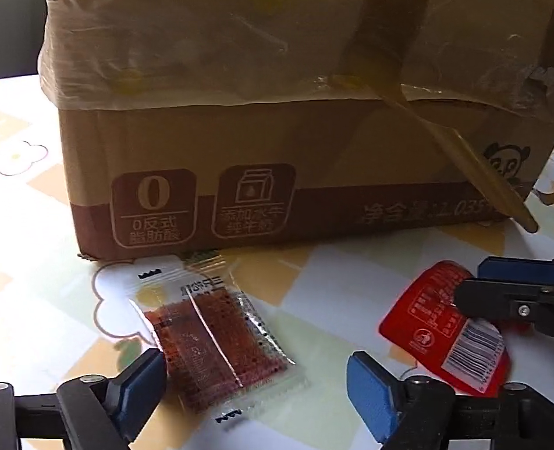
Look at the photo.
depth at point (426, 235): 0.259 m
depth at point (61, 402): 0.085 m
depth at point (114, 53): 0.129 m
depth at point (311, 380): 0.172 m
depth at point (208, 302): 0.192 m
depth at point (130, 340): 0.169 m
